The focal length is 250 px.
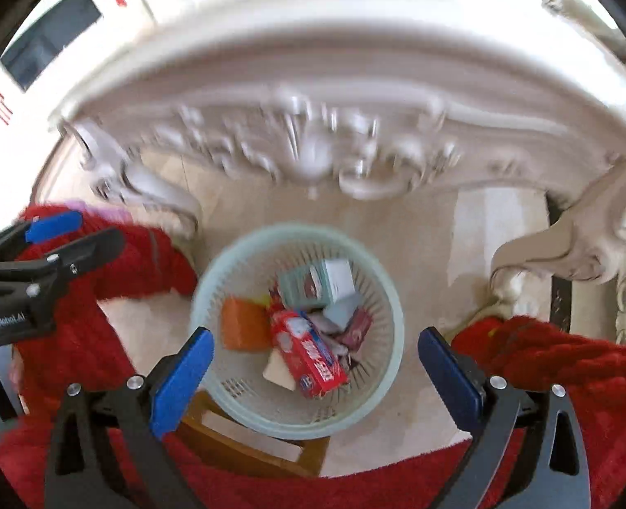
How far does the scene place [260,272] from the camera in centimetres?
35.3

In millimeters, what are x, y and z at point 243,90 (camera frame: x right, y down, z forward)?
(-49, -114, 144)

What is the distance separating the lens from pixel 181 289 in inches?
19.37

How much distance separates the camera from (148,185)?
36.6 cm

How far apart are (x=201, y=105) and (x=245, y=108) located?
0.04 m

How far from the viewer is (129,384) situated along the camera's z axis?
0.193 feet

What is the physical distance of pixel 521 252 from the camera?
0.958ft

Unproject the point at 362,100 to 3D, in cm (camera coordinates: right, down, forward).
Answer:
(3.2, -10.0, 13.9)

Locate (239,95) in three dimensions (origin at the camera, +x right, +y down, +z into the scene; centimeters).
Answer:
(-5.3, -11.4, 15.0)

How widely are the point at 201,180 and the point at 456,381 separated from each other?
0.75 meters

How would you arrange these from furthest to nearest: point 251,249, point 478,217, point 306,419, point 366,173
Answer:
point 478,217, point 251,249, point 306,419, point 366,173

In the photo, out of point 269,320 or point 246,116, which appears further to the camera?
point 269,320

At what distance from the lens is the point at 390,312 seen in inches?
9.98

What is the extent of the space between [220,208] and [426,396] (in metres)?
0.65

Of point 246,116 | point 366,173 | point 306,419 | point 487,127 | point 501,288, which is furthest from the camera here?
point 501,288

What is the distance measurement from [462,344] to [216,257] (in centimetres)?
55.9

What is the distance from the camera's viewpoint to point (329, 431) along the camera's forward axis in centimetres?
21.7

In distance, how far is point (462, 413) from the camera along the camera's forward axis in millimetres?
61

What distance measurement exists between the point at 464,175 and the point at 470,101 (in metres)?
0.08

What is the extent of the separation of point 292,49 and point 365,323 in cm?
30.8

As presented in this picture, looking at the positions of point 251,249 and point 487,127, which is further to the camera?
point 251,249

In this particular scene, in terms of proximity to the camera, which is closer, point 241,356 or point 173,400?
point 173,400

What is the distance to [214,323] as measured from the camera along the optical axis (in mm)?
307
